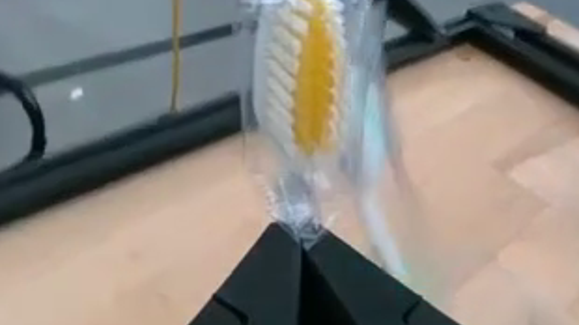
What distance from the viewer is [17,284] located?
0.265 metres

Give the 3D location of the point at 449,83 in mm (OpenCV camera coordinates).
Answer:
(132, -67, 515)

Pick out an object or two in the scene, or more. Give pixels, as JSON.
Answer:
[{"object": "wrapped toothbrush", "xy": [309, 77]}]

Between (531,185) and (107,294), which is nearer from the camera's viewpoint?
(107,294)

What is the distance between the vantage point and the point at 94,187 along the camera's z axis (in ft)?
1.046

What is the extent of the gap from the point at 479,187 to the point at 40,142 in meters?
1.174

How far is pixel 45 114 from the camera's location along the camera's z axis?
1.578 metres

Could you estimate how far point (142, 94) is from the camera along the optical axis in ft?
5.762

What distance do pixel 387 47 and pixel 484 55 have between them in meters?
0.121

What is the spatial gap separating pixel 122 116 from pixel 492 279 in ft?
4.733

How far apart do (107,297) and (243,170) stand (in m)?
0.122

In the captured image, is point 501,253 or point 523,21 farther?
point 523,21

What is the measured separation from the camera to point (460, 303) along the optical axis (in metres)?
0.332

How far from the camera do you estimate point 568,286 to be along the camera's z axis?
1.199ft

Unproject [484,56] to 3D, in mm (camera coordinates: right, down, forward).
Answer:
(178, -98, 570)

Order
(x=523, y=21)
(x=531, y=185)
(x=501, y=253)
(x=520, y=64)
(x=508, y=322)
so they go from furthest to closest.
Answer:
(x=523, y=21) > (x=520, y=64) > (x=531, y=185) > (x=501, y=253) > (x=508, y=322)

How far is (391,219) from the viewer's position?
0.368 m

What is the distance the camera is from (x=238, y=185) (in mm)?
354
